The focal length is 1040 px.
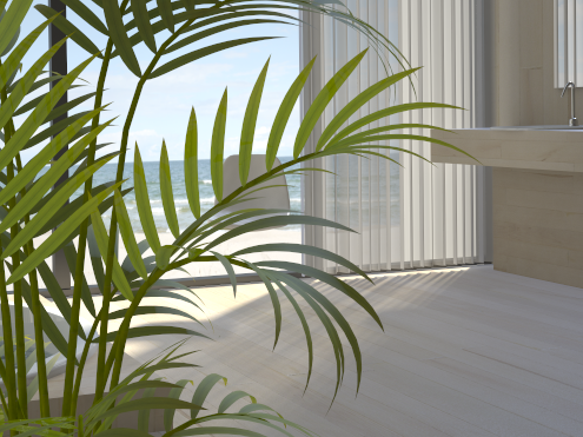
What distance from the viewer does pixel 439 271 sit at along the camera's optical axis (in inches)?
228

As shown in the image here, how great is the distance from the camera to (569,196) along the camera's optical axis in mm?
5293

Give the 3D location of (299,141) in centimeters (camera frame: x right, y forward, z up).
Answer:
(1, 122, 9)

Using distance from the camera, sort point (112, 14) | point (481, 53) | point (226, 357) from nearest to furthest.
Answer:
point (112, 14)
point (226, 357)
point (481, 53)

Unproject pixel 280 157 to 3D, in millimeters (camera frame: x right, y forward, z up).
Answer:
(-164, 15839, 931)

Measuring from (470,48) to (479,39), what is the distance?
0.27ft

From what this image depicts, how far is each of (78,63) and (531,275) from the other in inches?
422

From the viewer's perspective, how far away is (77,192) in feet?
49.9

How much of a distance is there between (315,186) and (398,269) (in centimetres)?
72

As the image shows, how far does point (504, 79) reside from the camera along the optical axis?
19.3ft

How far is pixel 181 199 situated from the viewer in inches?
615

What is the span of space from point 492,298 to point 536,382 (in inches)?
59.7

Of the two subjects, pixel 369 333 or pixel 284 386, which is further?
pixel 369 333

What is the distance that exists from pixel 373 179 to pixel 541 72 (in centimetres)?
104

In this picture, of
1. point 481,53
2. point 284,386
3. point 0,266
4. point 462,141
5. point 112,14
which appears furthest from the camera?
point 481,53

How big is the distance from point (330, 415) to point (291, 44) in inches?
513

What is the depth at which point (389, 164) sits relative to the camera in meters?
5.57

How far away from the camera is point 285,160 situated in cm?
1586

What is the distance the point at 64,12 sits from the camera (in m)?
4.85

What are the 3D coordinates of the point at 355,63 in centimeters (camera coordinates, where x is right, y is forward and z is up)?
(7, 114, 17)

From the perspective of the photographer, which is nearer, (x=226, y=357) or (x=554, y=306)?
(x=226, y=357)

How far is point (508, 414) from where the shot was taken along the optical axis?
312 cm

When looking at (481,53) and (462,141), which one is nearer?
(462,141)
